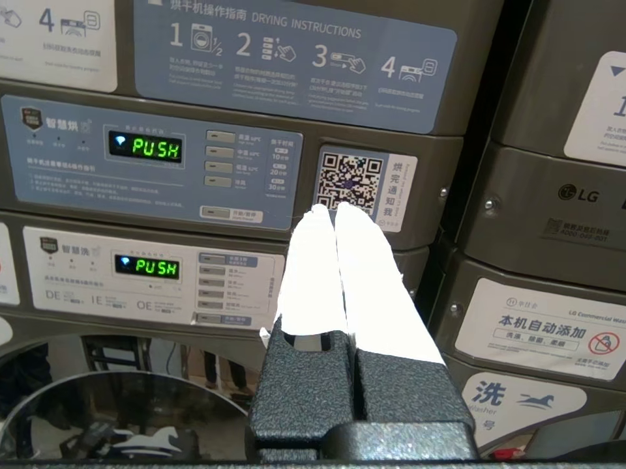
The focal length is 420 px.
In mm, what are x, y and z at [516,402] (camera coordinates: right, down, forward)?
(260, 215, 550)

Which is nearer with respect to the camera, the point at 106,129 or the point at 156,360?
the point at 106,129

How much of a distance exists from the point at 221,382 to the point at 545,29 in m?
0.53

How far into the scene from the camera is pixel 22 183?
0.42 meters

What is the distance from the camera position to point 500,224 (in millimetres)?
465

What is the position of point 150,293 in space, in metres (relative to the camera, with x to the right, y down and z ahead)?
(-0.184, 0.067, 0.477)

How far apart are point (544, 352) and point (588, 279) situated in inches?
4.13

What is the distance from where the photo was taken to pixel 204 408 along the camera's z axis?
22.86 inches

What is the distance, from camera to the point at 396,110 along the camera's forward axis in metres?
0.41

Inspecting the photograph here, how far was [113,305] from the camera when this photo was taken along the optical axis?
0.48m

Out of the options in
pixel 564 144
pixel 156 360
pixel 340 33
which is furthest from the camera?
pixel 156 360

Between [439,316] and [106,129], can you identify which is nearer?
[106,129]

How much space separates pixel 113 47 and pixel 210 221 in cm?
18.1

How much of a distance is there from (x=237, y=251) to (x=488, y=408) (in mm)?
385

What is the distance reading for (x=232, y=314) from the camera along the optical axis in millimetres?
498

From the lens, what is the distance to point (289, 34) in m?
0.37

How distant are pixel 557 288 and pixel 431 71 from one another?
27.9cm

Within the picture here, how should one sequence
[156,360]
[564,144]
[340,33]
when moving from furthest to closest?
[156,360] > [564,144] > [340,33]

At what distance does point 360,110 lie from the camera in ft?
1.34

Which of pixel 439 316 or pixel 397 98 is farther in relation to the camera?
pixel 439 316

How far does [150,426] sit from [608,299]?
0.60m

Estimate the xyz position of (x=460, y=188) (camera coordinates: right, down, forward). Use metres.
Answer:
(0.173, -0.054, 0.509)

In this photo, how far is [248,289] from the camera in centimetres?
48.5
